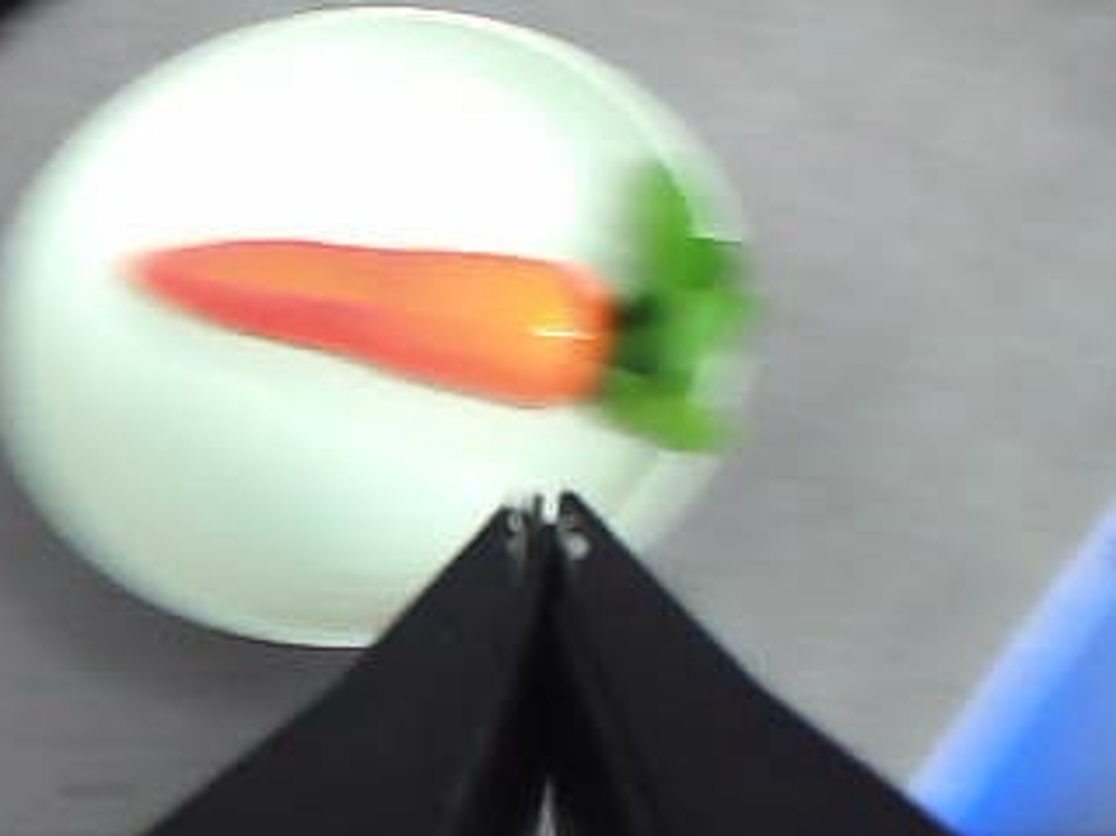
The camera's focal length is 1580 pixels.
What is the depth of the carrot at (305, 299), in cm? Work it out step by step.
True span ~ 14.7 cm
Edge pixels: (122, 273), (614, 344)
Span in pixels = sqrt((614 - 122)**2 + (344 - 273)**2) = 497 px
Distance = focal length * true span / span in pixels = 1580 * 14.7 / 497 = 46.7 cm
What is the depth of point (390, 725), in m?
0.091
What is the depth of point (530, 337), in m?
0.441
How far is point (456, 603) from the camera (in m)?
0.108
